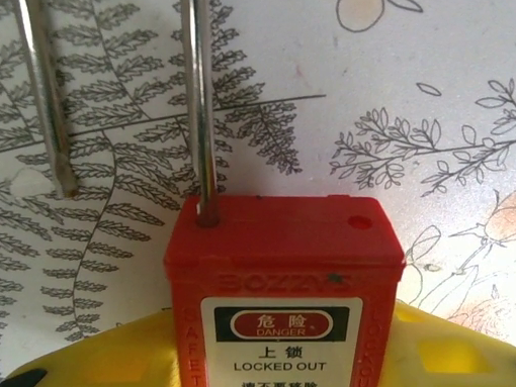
What depth would a depth sensor at the camera report for the red padlock at x=280, y=268 in m? No need to be exact. Answer in a sentence.
Answer:
I'd say 0.06 m.
Give the up/down error between the gripper's forward axis and the red padlock at x=280, y=268, measured in the wrist camera view. I need it in m. No need to be exact. Tell me briefly.
Answer:
Looks like 0.03 m up.
